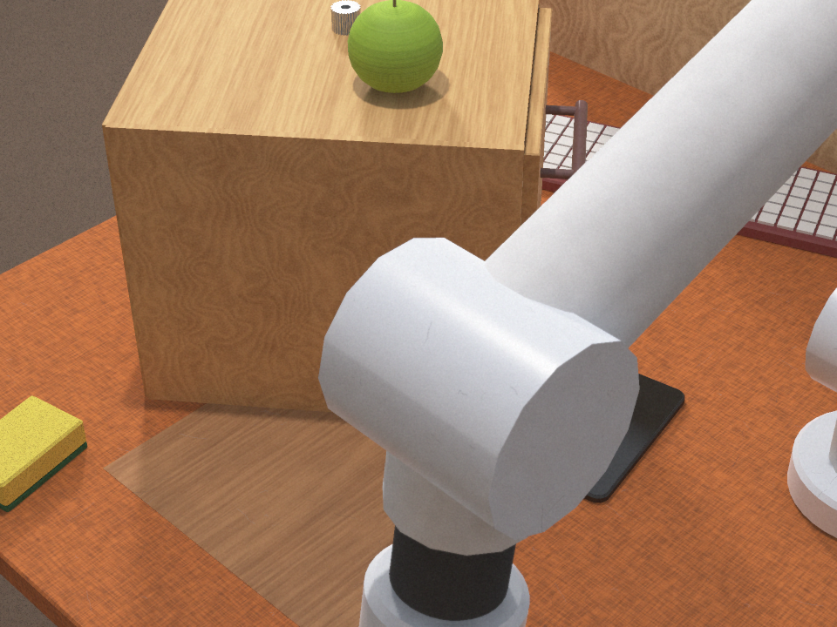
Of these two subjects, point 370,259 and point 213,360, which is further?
point 213,360

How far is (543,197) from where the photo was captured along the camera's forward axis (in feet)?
4.934

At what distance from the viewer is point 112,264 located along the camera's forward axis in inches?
55.75

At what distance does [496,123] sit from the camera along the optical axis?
109.8 centimetres

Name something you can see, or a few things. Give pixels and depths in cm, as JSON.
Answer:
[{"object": "sponge", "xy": [35, 448], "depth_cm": 117.2}]

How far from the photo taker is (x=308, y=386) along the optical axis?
1.233 meters

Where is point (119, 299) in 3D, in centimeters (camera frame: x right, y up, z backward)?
(-27.8, 1.3, -137.3)

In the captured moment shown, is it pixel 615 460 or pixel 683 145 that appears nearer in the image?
pixel 683 145

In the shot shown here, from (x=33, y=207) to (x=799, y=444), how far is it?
1881 mm

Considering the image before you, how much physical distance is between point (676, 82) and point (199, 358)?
61.3 cm

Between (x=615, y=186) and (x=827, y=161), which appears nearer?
(x=615, y=186)

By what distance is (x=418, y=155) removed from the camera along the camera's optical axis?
1.080 meters

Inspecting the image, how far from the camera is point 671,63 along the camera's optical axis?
1623 millimetres

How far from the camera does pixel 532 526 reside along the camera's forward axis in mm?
659

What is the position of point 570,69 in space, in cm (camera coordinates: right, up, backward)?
(17.7, 28.4, -171.2)

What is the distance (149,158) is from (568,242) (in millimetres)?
526

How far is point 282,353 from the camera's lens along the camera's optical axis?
47.80 inches

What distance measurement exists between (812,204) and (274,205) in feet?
1.986
